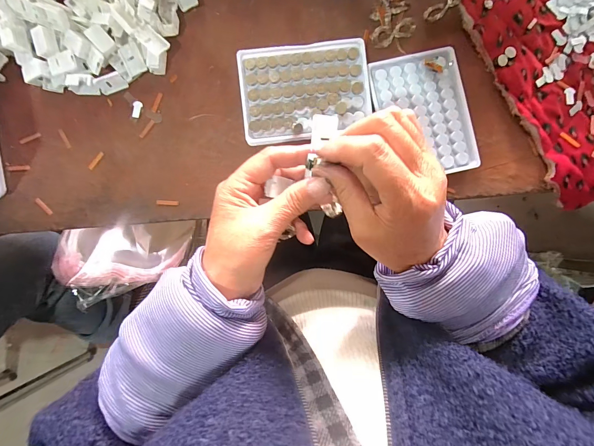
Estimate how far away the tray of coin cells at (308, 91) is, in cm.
30.8
